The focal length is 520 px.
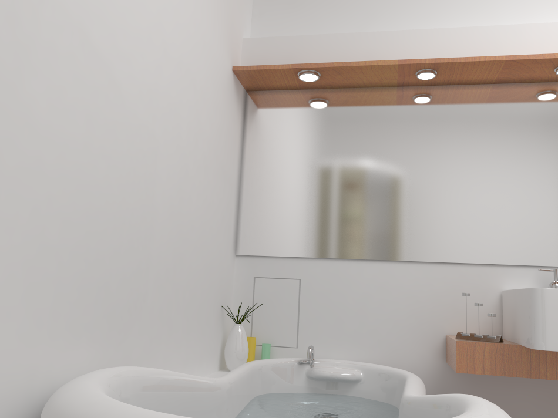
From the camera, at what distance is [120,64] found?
59.4 inches

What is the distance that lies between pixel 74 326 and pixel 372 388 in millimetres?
1403

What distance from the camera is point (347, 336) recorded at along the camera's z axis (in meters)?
2.49

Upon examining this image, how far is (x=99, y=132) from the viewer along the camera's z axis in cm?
141

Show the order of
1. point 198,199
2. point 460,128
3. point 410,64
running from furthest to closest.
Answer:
point 460,128
point 410,64
point 198,199

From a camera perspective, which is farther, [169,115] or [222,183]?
[222,183]

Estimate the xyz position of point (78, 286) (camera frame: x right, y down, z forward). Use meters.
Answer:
(-0.51, 0.20, 1.33)

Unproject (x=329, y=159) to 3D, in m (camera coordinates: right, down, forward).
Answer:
(0.26, -0.25, 2.65)

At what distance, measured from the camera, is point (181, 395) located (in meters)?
1.50

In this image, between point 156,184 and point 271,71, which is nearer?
point 156,184

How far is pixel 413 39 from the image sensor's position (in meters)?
2.54

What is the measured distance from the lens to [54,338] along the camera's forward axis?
1.24m

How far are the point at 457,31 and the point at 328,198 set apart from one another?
1.01 metres

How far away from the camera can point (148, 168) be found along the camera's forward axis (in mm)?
1695

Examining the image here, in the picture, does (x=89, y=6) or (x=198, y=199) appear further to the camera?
(x=198, y=199)

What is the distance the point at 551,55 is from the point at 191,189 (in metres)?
1.66

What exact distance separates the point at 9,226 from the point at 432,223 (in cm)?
192

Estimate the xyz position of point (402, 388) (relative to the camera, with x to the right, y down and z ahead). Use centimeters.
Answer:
(49, 71, 206)

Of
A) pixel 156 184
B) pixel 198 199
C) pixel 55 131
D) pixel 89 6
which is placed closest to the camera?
pixel 55 131

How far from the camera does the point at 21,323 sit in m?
1.12

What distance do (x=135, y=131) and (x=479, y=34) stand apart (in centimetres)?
175

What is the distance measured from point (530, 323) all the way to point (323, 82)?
1474 mm

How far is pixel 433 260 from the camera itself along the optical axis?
2.46 metres
